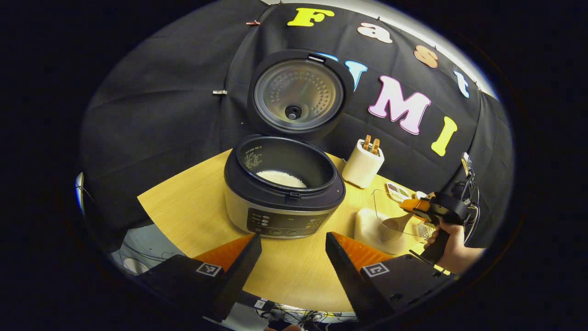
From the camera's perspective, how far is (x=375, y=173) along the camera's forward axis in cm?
52.0

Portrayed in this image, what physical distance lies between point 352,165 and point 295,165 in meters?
0.27

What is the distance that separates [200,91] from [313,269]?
103.1 cm

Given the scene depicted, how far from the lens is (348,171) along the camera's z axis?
0.57m

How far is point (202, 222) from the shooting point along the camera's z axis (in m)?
0.26

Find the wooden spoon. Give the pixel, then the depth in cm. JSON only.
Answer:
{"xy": [396, 224], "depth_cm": 29.1}

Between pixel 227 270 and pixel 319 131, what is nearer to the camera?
pixel 227 270

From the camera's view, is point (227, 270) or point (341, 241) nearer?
point (227, 270)

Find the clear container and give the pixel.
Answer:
(383, 206)

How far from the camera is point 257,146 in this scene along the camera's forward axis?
33.9 centimetres

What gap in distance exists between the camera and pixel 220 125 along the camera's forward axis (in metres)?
0.89

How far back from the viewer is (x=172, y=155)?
2.077ft

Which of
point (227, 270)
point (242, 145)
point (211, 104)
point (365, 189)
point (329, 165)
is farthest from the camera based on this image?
point (211, 104)

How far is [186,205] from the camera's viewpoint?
11.04 inches

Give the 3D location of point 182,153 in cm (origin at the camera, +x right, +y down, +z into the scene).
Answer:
(-67.6, -10.3, 69.6)

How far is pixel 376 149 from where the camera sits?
0.51m

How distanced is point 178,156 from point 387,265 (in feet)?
3.22

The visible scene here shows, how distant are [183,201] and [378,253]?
1.317ft

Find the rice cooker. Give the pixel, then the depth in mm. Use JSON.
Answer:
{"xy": [282, 202], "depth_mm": 199}

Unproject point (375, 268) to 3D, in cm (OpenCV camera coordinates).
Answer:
(5.1, 7.2, 6.1)
